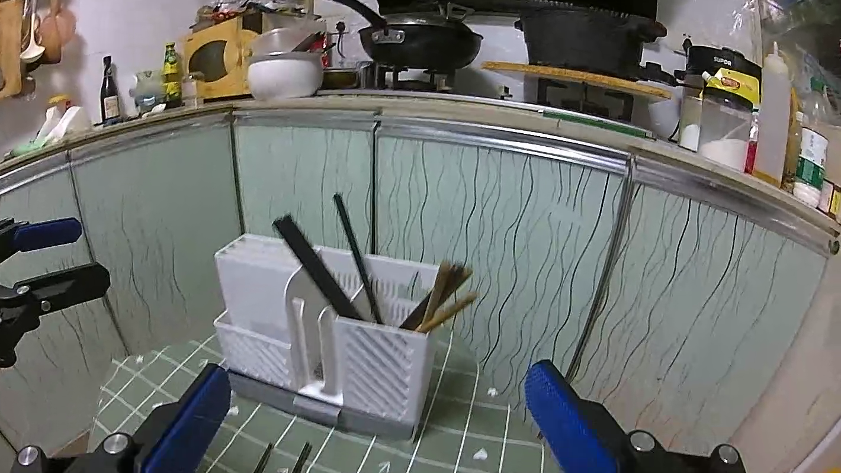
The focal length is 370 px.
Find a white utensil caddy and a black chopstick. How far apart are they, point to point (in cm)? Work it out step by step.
White utensil caddy: pixel (367, 374), depth ≈ 33.4 cm
Black chopstick: pixel (288, 229), depth ≈ 28.2 cm
Difference in the image plane ≈ 14.4 cm
Depth difference = 33.4 - 28.2 = 5.2 cm
Straight-line distance = √(difference in the image plane² + depth difference²) = √(14.4² + 5.2²) = 15.3 cm
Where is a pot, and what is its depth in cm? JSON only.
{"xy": [430, 42], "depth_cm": 71.0}
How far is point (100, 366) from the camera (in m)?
0.69
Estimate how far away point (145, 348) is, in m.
0.81
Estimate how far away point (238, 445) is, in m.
0.35
